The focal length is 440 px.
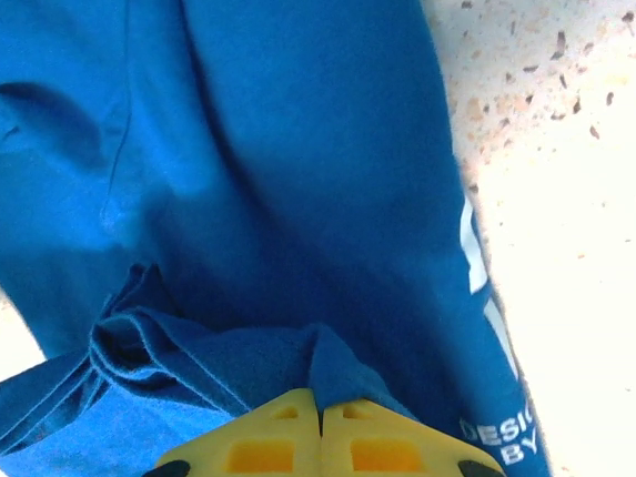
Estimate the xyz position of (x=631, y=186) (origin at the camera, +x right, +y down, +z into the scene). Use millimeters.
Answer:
(74, -12, 103)

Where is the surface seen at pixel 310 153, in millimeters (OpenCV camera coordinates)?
(-2, -22, 112)

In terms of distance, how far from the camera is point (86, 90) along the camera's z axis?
0.132m

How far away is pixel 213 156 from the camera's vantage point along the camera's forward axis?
12.0 cm

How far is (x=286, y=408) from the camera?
80mm

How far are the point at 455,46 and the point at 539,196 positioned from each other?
43 millimetres

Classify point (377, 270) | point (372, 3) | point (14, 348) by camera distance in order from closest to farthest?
point (372, 3) < point (377, 270) < point (14, 348)

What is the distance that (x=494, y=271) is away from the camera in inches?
4.84

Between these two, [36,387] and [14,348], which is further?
[14,348]

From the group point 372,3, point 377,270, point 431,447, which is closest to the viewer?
point 431,447

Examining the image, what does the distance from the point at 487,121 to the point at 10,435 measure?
0.180 m

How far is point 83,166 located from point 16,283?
9.0 cm

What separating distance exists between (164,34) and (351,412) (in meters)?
0.100

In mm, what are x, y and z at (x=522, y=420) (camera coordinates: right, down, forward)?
(60, 54, 126)

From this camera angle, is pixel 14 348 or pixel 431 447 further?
pixel 14 348

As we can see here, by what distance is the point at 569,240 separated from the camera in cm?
11.2

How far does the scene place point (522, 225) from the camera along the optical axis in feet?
0.378

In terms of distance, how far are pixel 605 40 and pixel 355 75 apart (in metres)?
0.054

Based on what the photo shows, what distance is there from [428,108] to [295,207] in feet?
0.140

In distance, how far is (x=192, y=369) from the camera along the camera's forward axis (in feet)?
0.380

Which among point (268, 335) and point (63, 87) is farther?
point (63, 87)

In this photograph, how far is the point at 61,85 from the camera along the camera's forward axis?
0.134 m

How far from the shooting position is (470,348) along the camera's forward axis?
0.385 ft
